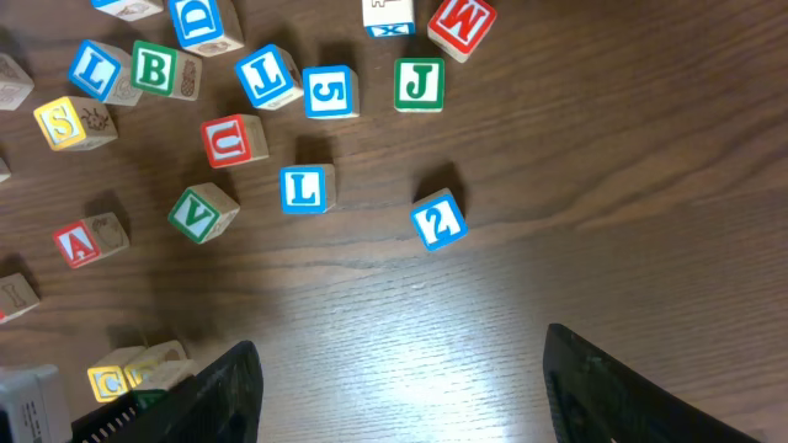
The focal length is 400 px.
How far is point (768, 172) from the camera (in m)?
0.260
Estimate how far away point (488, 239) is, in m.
0.288
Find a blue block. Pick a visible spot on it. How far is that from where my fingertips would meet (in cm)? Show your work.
Where the fingertips would meet: pixel (389, 366), depth ~ 9.5 cm
Blue block: pixel (436, 215), depth ~ 25.7 cm
Forward = object depth - fingertip depth = 25.7 - 9.5 = 16.2 cm
Right of the fingertips ~ 3.0 cm
Down from the fingertips ~ -3.7 cm
Distance = sqrt(forward**2 + right**2 + down**2) = sqrt(16.2**2 + 3.0**2 + (-3.7)**2) = 16.9 cm
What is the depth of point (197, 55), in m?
0.280
